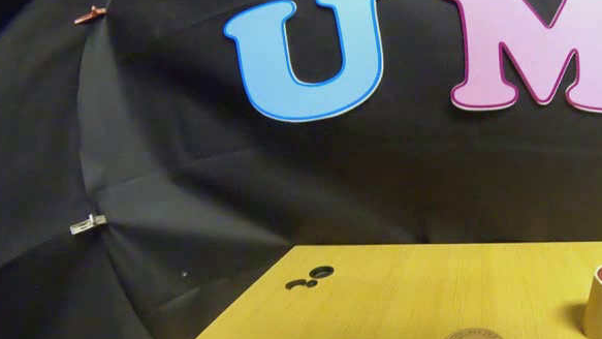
[INFO] sensor-to-pixel (454, 72) distance: 20.8 inches
[INFO] spatial distance pixel (488, 237) to pixel (584, 297): 10.2 inches
[INFO] farthest of pixel (584, 297) and pixel (422, 141): pixel (422, 141)
[INFO] range to pixel (488, 237): 22.6 inches
